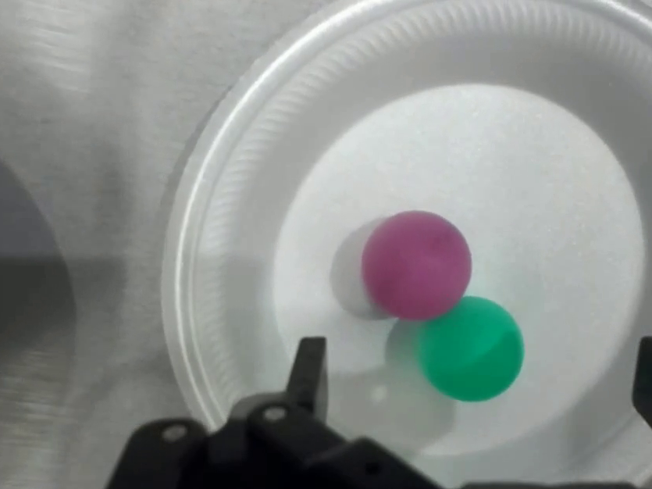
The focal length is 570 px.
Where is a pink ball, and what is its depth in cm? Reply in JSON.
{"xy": [415, 255], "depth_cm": 19.3}
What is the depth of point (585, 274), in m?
0.242
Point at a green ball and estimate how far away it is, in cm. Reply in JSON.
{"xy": [471, 346], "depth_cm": 20.9}
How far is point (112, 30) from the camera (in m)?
0.194
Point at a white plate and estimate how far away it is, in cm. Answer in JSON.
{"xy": [523, 116], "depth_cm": 22.1}
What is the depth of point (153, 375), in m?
0.228
